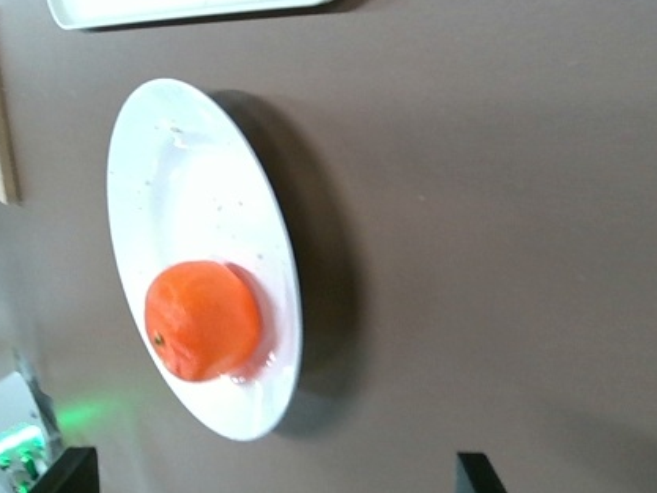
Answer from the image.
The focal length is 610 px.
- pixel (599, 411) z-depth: 23.0 cm
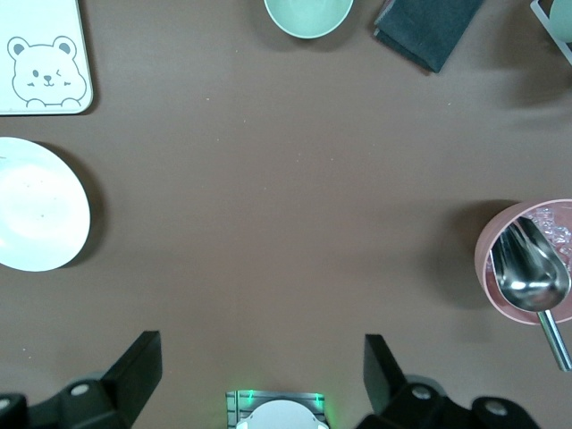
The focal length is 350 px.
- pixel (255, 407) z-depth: 70.2 cm
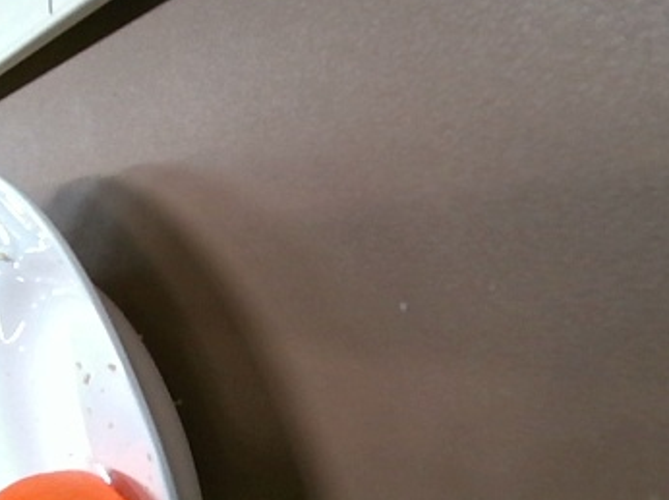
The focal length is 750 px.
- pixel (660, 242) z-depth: 11.6 cm
